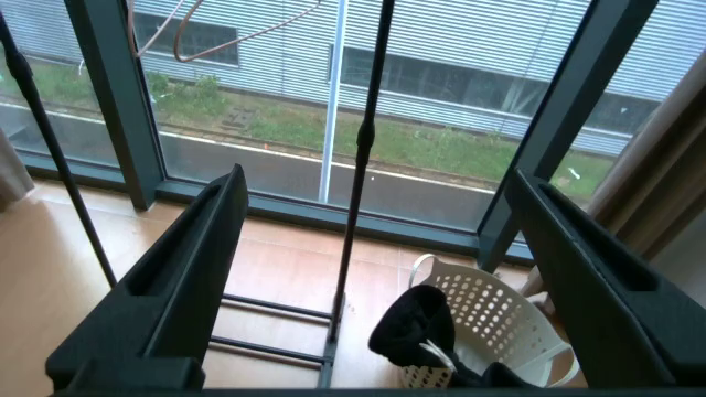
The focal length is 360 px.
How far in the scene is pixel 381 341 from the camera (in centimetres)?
83.9
